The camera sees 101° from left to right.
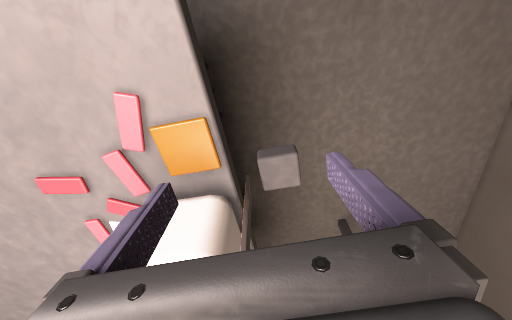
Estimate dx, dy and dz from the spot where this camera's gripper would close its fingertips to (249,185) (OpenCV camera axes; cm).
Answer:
(-0.8, 3.8, 27.8)

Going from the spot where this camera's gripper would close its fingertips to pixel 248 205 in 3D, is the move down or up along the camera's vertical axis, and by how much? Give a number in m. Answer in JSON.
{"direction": "down", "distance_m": 0.067}

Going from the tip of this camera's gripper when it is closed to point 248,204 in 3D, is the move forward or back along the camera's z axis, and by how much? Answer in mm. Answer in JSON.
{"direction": "forward", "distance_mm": 229}

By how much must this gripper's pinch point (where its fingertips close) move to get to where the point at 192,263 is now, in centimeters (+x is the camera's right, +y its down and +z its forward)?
(-1.4, 1.7, -8.9)

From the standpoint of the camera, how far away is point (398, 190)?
145.2cm

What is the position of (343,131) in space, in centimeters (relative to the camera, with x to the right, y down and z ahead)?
(51.4, -16.7, 123.8)

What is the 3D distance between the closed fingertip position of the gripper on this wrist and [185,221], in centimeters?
35.3

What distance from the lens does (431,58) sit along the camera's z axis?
41.08 inches

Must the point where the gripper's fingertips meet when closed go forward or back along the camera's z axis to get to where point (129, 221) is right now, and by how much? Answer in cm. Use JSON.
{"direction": "back", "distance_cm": 3.9}

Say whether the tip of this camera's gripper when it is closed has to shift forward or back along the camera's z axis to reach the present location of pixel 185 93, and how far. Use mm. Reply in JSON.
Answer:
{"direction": "forward", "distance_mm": 277}

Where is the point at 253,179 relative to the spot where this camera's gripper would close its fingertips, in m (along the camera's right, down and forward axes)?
(-0.012, 0.116, 1.260)

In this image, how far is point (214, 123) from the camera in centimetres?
46.3

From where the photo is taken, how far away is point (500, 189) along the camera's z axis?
128.0cm

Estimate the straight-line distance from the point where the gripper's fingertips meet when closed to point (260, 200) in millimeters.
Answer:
1378

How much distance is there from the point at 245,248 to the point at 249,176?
18.1 centimetres

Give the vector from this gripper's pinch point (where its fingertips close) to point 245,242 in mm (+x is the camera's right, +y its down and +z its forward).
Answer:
(-10, 107, 157)

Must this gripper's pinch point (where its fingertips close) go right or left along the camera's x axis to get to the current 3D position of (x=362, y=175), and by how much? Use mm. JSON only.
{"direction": "right", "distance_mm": 61}

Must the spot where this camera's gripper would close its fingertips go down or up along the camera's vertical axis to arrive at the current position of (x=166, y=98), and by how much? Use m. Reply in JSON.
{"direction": "up", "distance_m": 0.141}
